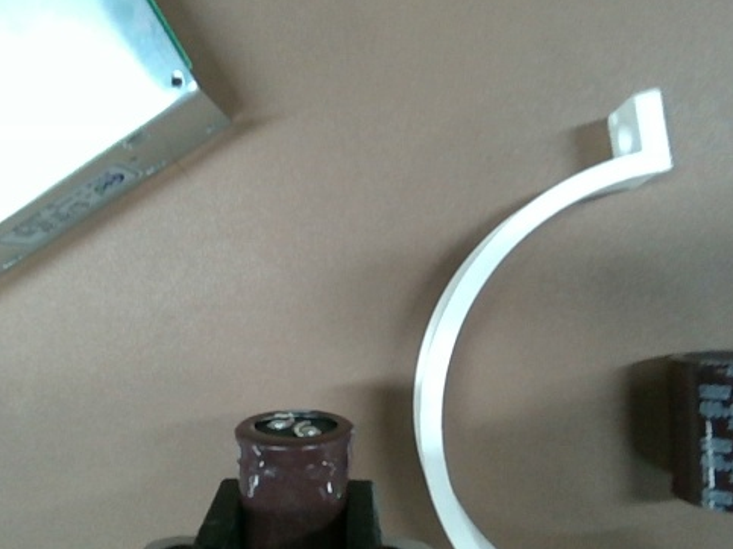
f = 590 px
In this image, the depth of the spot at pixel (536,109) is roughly 208 millimeters.
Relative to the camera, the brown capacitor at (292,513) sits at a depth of 136 millimeters.
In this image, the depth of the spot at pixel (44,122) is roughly 172 millimeters.
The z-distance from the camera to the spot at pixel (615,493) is 208 millimeters.
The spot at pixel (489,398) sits 208 millimeters from the camera.
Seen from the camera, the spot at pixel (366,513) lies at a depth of 140 millimeters.
